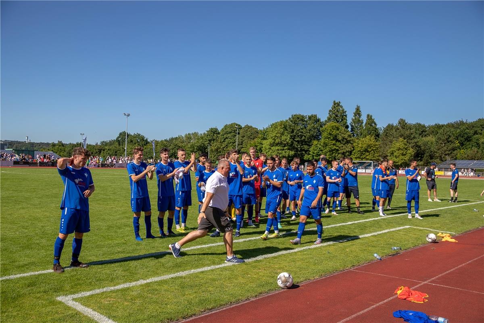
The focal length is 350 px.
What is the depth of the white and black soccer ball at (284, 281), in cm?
578.1
